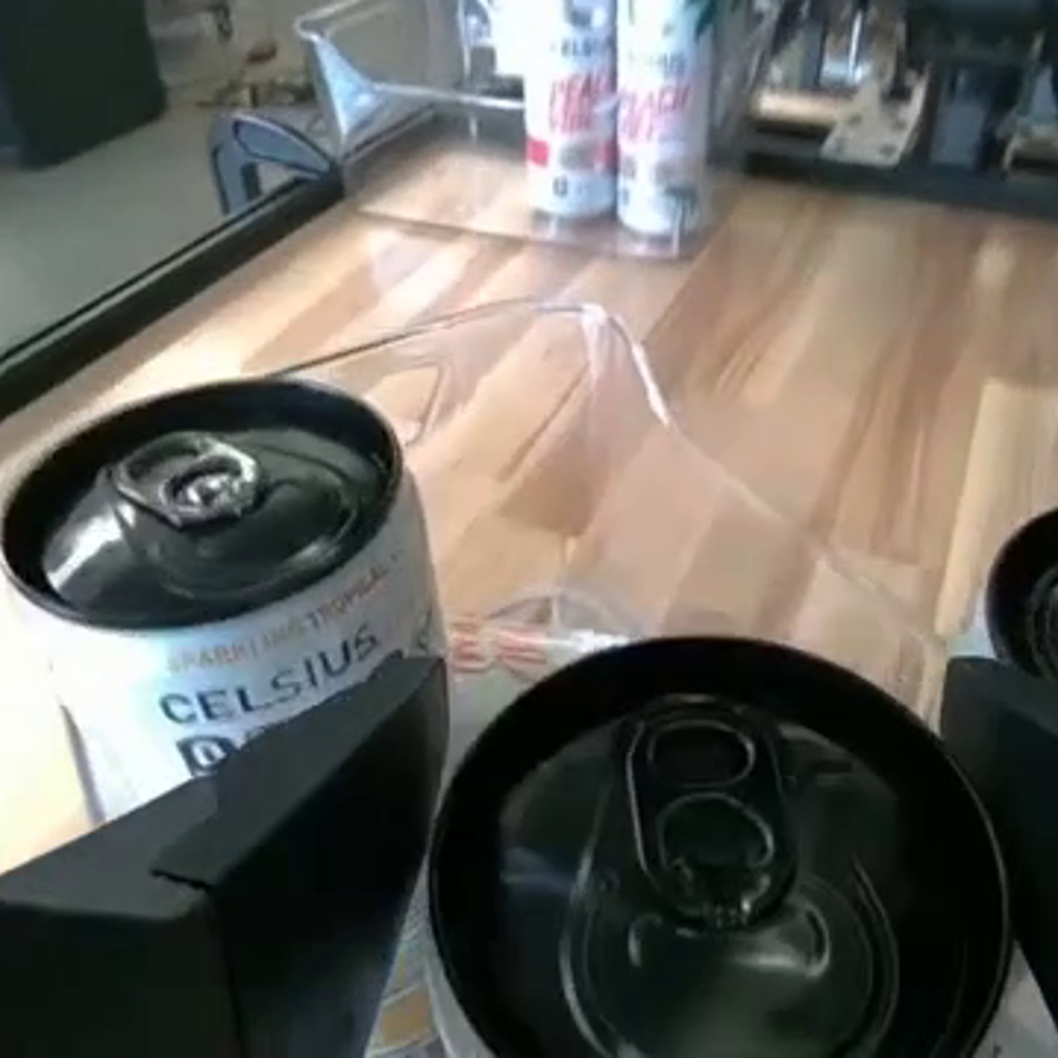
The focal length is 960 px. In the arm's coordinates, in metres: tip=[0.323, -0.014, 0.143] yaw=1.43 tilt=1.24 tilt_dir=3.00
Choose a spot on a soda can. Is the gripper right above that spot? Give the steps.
Soda can: pixel (689, 809)
Where the gripper would land: (710, 727)
Offset right in the picture ≈ -0.003 m
Offset up in the picture ≈ -0.010 m
Picture right, in the arm's axes = (cos(yaw), sin(yaw)) = (cos(1.43), sin(1.43)) = (0.140, 0.990)
Picture up, in the arm's axes = (-sin(yaw), cos(yaw)) = (-0.990, 0.140)
Move = offset right * picture right + offset up * picture up = -0.003 * (0.140, 0.990) + (-0.010) * (-0.990, 0.140) = (0.009, -0.004) m
Goal = tip + move = (0.323, -0.014) + (0.009, -0.004) = (0.332, -0.018) m
Distance to move = sqrt(0.009^2 + (-0.004)^2) = 0.010 m
Lined up (within 0.02 m)? 0.010 < 0.02, so yes
